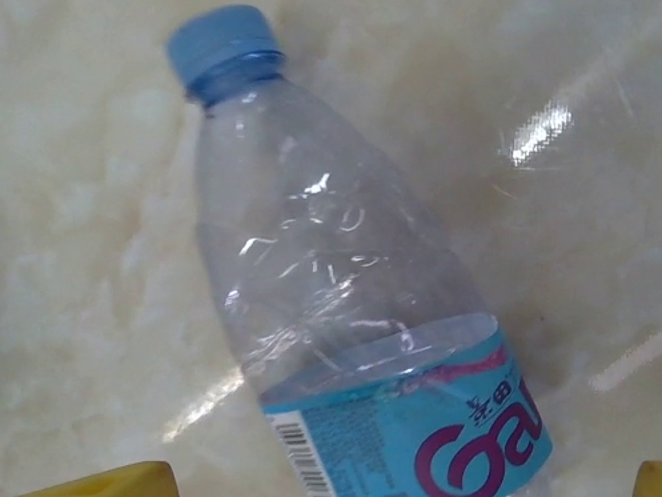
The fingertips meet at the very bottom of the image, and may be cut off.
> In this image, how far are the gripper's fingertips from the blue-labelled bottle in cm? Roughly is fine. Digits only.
6
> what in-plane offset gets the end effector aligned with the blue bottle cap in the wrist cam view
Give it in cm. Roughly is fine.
left 5 and up 7
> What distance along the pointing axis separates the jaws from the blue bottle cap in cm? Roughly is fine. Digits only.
9
